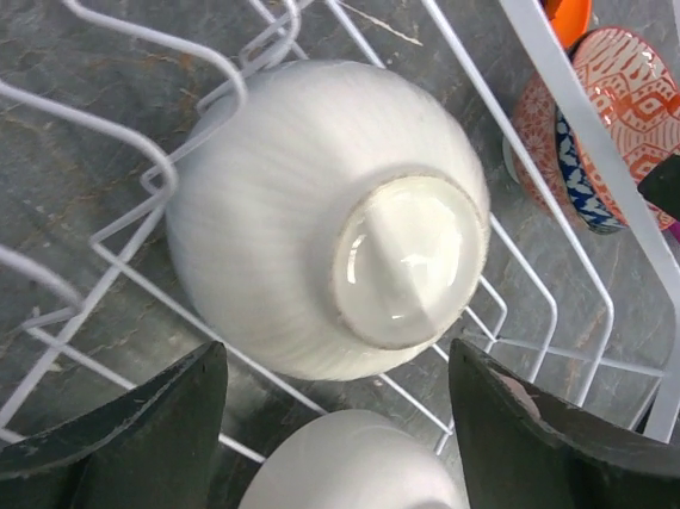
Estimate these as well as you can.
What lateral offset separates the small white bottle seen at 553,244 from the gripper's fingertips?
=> I don't see the small white bottle anywhere in the frame.
Point to a tipped bowl, then give the depth in cm.
=> 329,215, 13.8 centimeters
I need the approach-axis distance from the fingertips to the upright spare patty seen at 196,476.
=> I don't see any upright spare patty in this image.
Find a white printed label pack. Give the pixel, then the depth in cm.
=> I can't answer that: there isn't a white printed label pack in the photo.
